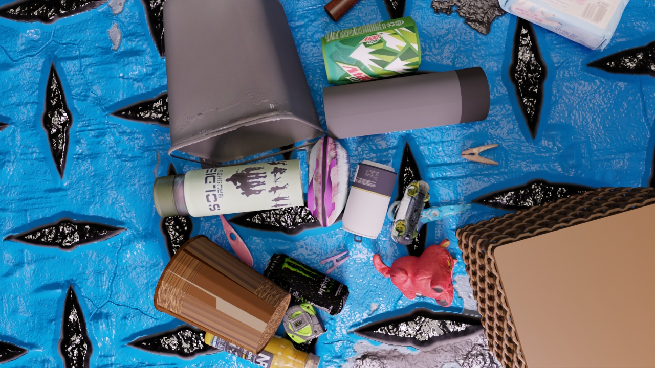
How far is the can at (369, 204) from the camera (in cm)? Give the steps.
Opposite edges: (378, 162), (357, 236)
Physical size across the line of sight ≈ 12.1 cm
Apparent size = √((378 - 357)² + (236 - 162)²) = 77 px
Focal length ≈ 470 px
Distance from the camera = focal length · physical size / apparent size = 470 · 12.1 / 77 = 73.9 cm
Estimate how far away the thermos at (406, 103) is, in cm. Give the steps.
Opposite edges: (324, 113), (489, 92)
Physical size across the line of sight ≈ 25.7 cm
Apparent size = √((489 - 324)² + (113 - 92)²) = 166 px
Distance from the camera = focal length · physical size / apparent size = 470 · 25.7 / 166 = 72.8 cm
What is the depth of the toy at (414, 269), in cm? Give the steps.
Opposite edges: (372, 261), (456, 261)
Physical size across the line of sight ≈ 13.3 cm
Apparent size = 456 - 372 = 84 px
Distance from the camera = focal length · physical size / apparent size = 470 · 13.3 / 84 = 74.4 cm
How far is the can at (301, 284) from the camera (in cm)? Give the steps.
Opposite edges: (267, 264), (344, 303)
Physical size across the line of sight ≈ 13.9 cm
Apparent size = √((344 - 267)² + (303 - 264)²) = 86 px
Distance from the camera = focal length · physical size / apparent size = 470 · 13.9 / 86 = 76.0 cm
